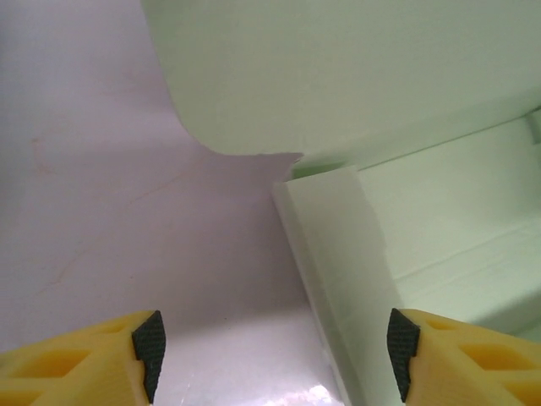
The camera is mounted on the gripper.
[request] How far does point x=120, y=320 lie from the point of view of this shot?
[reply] Approximately 0.084 metres.
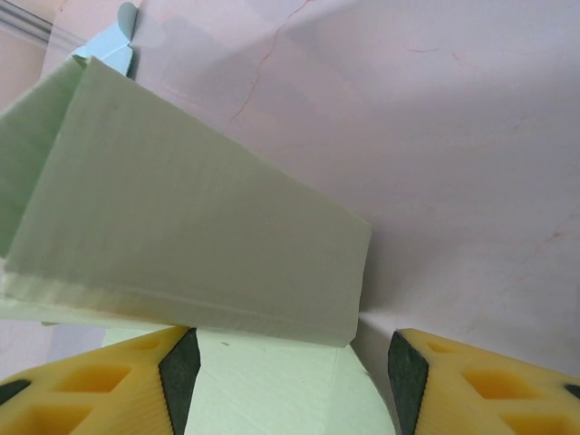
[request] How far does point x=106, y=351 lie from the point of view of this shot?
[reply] Approximately 0.075 metres.
